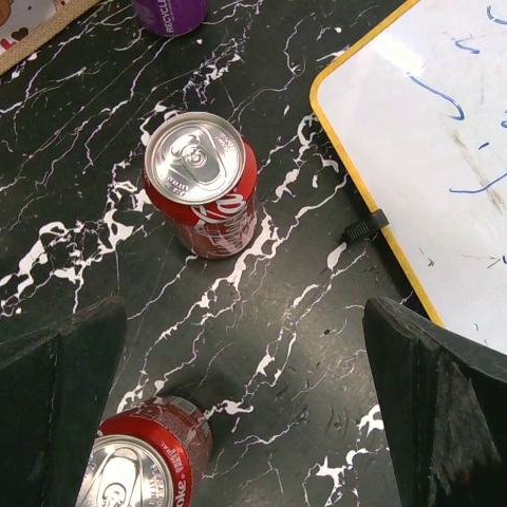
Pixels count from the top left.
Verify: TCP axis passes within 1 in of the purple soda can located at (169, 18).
No.
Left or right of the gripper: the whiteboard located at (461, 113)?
Right.
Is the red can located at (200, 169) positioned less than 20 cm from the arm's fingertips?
Yes.
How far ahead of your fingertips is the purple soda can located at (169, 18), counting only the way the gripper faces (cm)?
About 29 cm.
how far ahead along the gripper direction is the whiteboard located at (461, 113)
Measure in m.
About 0.17 m.
